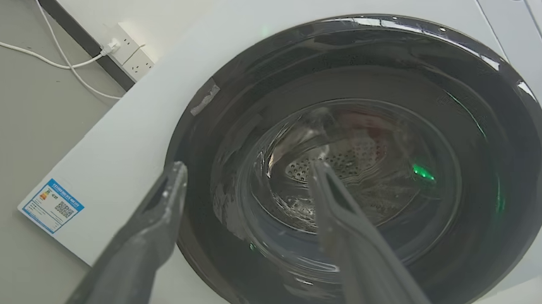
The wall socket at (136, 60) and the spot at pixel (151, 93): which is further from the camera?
The wall socket at (136, 60)
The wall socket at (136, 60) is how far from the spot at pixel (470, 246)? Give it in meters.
About 1.039 m
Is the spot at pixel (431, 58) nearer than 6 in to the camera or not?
No
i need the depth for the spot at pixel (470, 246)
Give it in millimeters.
About 441 mm
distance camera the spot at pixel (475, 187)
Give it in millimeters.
About 411 mm
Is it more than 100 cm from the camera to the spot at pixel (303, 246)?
No
